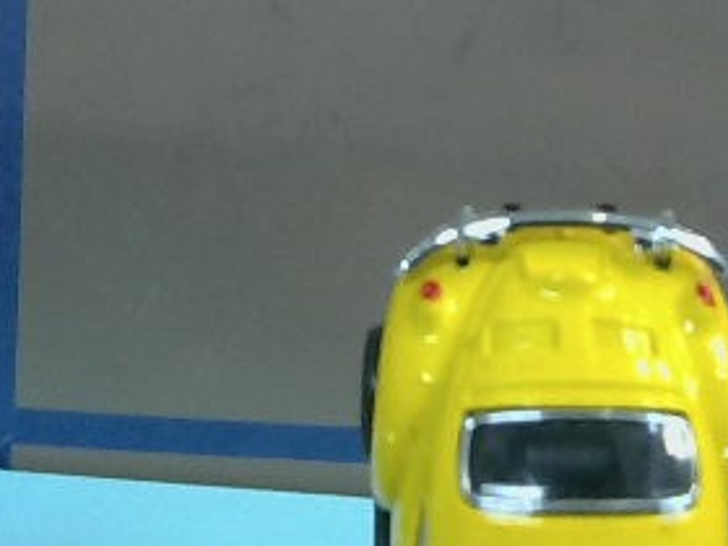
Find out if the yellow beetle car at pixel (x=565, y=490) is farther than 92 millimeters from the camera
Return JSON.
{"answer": true}
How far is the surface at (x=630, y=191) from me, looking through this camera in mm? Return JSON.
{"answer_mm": 309}
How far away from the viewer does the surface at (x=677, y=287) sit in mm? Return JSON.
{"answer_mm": 151}
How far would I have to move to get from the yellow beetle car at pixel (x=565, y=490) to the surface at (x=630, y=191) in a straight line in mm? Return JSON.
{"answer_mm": 182}
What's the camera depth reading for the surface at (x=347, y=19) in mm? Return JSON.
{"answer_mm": 305}
